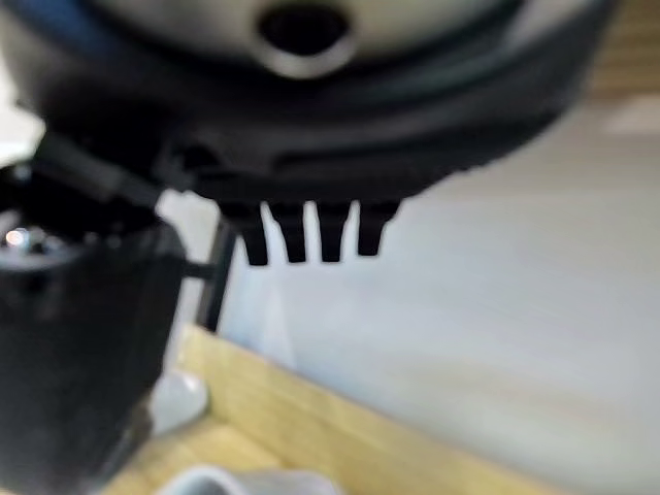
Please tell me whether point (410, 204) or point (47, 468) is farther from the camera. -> point (410, 204)
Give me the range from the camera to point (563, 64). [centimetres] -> 4.5 cm
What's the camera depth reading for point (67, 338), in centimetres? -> 6.1 cm
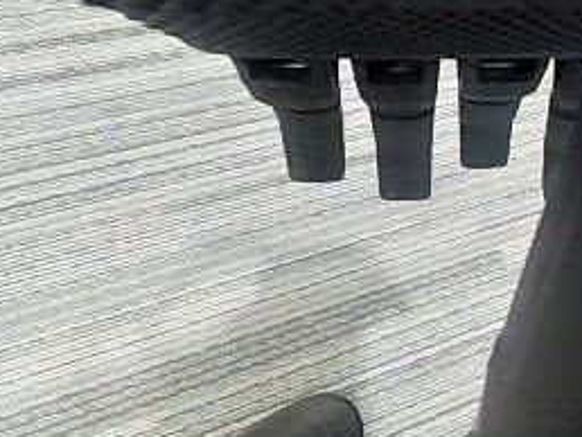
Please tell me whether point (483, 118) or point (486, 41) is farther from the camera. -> point (483, 118)
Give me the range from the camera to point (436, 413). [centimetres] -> 58.7 cm
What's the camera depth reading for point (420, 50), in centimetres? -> 9.4 cm
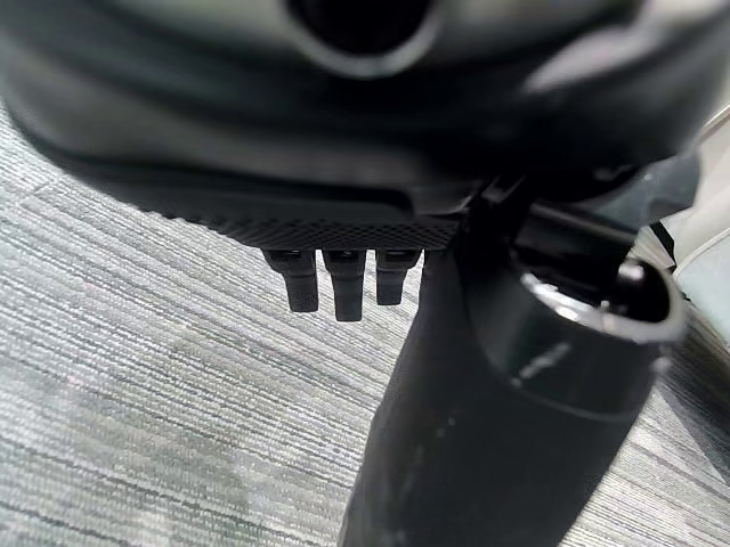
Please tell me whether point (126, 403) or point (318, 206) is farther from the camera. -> point (126, 403)
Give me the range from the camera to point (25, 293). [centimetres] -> 19.8 cm
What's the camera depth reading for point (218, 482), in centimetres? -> 20.1 cm
